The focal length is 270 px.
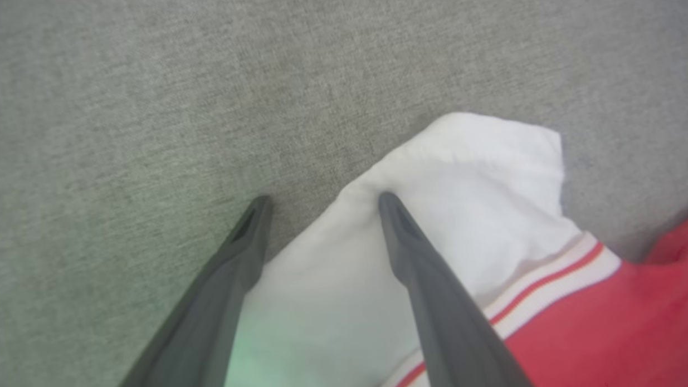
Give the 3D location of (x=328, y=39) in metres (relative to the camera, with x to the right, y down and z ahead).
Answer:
(-0.005, -0.056, 0.096)

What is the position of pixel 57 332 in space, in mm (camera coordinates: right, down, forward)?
(-102, 50, 90)

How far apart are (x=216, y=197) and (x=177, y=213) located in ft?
0.05

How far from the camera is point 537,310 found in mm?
100

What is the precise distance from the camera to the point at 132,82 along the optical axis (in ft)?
0.29

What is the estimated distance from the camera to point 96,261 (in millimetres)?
90

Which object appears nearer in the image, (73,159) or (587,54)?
(73,159)

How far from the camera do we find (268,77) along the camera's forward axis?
93 millimetres

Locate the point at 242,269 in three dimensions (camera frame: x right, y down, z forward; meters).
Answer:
(-0.028, 0.021, 0.076)

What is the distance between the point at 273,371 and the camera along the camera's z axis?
0.313 ft

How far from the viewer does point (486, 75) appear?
0.10 metres

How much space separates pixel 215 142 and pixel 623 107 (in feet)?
0.55

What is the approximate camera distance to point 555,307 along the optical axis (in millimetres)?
100

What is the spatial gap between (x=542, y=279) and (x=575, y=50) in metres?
0.10

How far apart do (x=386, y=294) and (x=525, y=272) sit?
52 mm

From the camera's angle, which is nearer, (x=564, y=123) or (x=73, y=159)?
(x=73, y=159)

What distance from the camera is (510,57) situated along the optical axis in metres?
0.10

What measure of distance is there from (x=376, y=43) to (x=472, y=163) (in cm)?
5.6

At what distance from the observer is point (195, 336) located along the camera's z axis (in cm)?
5.8
